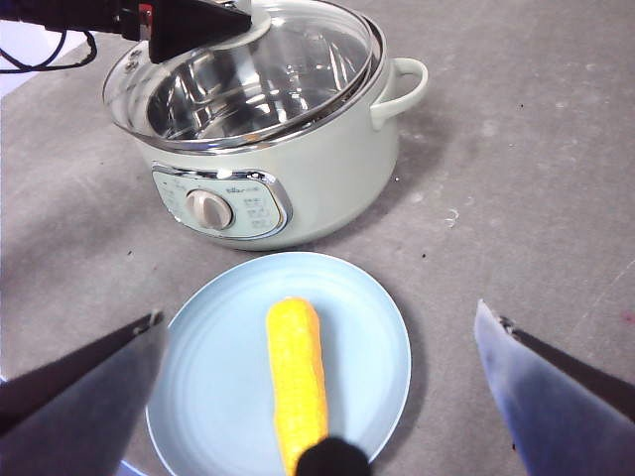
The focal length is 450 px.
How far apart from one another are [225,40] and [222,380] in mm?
324

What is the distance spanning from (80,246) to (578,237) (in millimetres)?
494

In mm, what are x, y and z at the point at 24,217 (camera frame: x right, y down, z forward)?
(-363, -23, 541)

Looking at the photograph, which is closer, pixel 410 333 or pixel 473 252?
pixel 410 333

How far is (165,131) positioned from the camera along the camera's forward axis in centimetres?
41.1

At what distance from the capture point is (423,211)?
1.424 feet

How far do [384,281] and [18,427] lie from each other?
336 mm

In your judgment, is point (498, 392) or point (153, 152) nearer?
point (498, 392)

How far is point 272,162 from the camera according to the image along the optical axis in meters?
0.336

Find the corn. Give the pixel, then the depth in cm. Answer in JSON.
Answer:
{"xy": [296, 372], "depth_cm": 31.4}

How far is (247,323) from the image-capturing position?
38.3cm

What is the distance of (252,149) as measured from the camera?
0.328 metres

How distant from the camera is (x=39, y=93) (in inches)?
29.54

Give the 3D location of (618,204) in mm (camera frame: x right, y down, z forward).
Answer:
(259, -28, 397)

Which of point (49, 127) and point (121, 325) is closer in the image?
point (121, 325)

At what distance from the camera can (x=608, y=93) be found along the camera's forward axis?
1.609ft

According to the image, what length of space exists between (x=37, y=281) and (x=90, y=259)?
0.057 meters

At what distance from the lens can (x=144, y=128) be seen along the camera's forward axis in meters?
0.380
